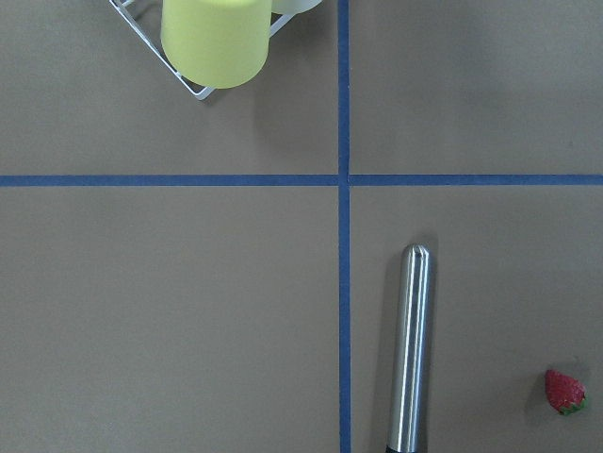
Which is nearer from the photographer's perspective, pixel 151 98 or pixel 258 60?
pixel 258 60

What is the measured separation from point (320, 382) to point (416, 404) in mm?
83

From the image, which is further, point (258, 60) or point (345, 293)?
point (345, 293)

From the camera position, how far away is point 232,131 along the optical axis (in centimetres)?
39.4

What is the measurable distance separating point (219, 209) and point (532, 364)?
0.312 m

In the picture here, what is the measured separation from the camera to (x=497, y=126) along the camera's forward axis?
39.4 cm

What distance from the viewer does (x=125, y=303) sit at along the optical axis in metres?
0.391

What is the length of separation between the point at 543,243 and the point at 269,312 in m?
0.252

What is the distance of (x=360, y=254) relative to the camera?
39.2cm

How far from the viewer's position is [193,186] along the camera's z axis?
1.289 feet

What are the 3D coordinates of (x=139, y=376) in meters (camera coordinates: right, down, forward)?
(-0.144, 0.131, 0.390)

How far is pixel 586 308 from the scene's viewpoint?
39.0cm

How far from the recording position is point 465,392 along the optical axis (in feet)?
1.277

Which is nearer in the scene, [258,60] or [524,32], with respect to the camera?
[258,60]

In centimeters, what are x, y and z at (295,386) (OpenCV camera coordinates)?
(-0.6, 14.0, 38.9)

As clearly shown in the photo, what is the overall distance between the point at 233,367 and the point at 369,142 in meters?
0.235

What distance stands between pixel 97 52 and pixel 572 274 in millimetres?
471

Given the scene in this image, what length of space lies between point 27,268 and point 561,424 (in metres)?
0.496

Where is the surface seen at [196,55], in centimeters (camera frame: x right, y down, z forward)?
(-6.7, -11.1, 28.0)

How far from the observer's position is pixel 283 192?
0.393m

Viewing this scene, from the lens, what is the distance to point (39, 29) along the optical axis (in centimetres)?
39.6
